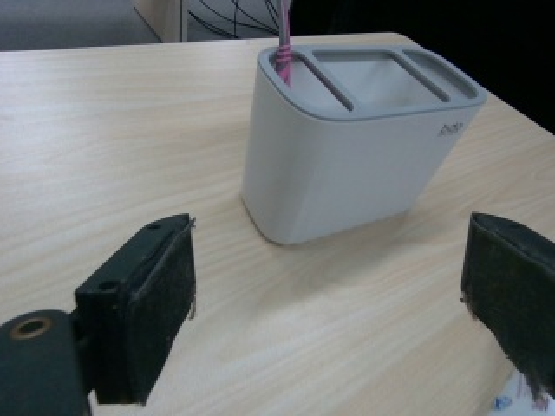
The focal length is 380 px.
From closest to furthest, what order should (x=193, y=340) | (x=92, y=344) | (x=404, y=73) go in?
(x=92, y=344) → (x=193, y=340) → (x=404, y=73)

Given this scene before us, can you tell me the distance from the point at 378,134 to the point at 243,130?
0.173 meters

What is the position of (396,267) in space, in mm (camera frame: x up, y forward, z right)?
(-45, 275, 89)

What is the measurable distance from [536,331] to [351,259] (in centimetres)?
20.3

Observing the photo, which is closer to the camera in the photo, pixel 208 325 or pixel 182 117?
pixel 208 325

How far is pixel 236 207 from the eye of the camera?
28.5 centimetres

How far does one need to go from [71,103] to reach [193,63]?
0.468ft

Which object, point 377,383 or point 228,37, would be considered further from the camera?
point 228,37

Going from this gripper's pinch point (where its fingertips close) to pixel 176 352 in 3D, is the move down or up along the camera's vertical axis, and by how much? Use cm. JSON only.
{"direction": "down", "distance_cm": 7.1}

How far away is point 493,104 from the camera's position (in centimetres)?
51.5

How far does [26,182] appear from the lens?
264 mm

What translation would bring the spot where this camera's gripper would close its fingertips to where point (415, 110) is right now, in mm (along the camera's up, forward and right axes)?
(62, 97, 62)

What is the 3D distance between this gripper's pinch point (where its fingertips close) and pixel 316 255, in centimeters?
15.9

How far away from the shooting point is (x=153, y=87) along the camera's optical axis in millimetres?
373

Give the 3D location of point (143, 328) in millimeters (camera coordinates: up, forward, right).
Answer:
(-22, 70, -24)

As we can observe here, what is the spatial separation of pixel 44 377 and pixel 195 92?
361 millimetres

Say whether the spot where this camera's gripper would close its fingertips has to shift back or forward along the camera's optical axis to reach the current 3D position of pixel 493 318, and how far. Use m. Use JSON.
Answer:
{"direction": "back", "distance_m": 0.029}

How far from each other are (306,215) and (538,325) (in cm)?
17.7

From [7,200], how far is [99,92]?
141mm

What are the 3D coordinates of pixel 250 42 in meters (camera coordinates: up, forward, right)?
(0.216, 0.490, -0.034)

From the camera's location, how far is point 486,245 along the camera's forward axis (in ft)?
0.276

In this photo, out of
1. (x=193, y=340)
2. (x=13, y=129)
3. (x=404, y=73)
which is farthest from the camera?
(x=13, y=129)

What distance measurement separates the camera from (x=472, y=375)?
22.7 centimetres

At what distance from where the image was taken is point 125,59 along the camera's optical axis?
39.7cm

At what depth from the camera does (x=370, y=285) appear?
10.23 inches

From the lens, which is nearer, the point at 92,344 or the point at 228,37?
the point at 92,344

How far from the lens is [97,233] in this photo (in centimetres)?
24.7
